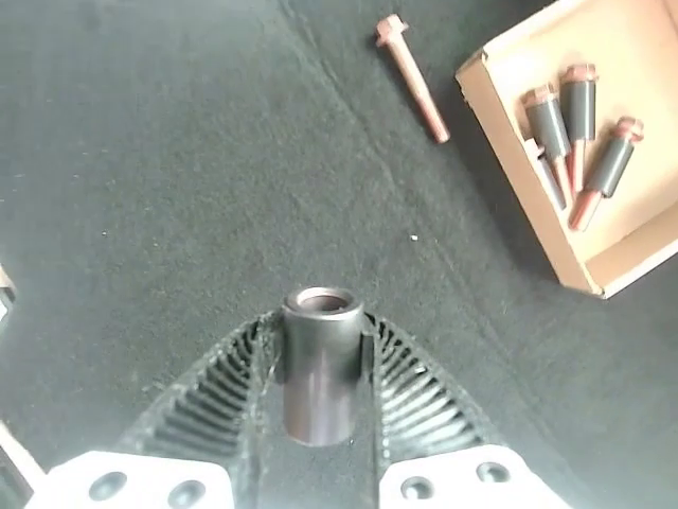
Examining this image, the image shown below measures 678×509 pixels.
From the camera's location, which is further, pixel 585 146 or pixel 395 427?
pixel 585 146

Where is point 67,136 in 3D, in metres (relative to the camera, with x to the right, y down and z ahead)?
(-0.157, -0.066, 0.266)

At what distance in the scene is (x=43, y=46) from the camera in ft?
0.86

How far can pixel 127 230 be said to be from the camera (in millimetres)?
274

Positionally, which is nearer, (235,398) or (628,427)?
(235,398)

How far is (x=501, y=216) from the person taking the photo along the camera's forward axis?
311mm

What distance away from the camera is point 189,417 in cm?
8.9

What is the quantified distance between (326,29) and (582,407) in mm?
298

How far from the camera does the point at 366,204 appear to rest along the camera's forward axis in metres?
0.29

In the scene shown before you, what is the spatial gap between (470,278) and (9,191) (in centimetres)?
27.4

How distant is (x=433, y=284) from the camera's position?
0.31m

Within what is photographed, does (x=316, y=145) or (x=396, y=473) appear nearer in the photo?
(x=396, y=473)

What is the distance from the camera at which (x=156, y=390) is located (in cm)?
28.1

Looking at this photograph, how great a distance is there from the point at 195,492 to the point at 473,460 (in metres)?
0.04

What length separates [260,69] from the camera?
28.1cm

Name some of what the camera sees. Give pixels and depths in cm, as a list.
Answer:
- copper bolt (413, 75): 28.3 cm
- cardboard box (645, 53): 31.4 cm
- dark grey sleeve (320, 371): 11.8 cm

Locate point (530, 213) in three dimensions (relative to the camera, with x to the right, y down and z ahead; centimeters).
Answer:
(11.4, -2.6, 30.5)

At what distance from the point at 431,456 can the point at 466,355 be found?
24.1cm
